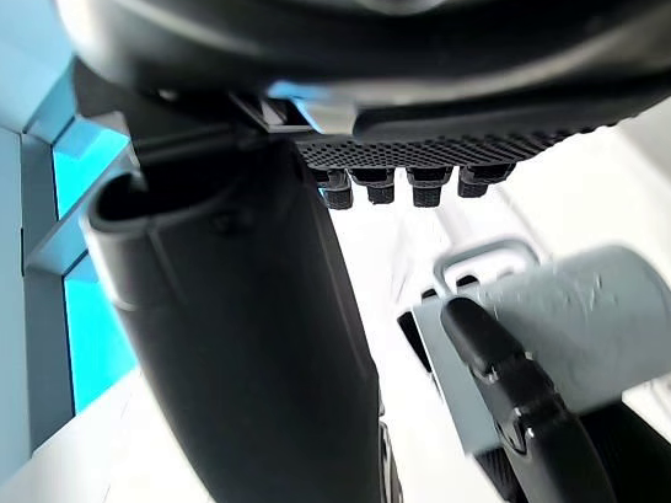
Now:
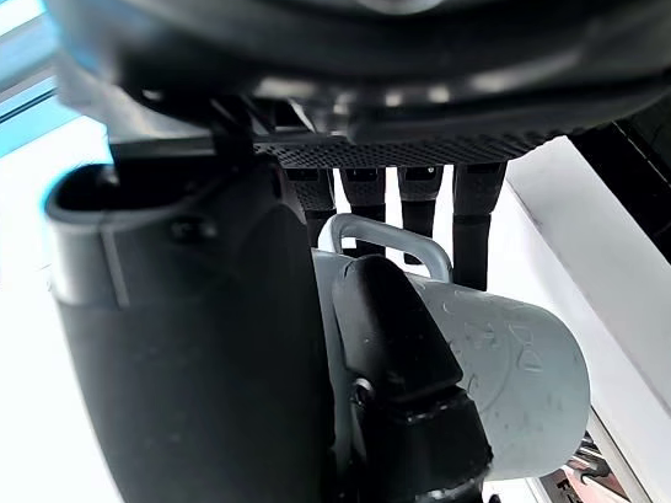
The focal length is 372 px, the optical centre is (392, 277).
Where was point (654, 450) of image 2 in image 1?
out of view
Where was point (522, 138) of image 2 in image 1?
on the gripper
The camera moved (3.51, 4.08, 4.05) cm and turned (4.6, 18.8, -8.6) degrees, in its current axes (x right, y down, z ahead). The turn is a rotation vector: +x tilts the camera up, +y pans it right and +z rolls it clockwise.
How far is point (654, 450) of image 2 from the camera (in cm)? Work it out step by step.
In image 1: out of view, so can't triangulate
Estimated depth ≈ 16.5 cm
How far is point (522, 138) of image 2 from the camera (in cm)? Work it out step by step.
In image 1: it moves with the camera, so can't triangulate
Estimated depth ≈ 6.5 cm
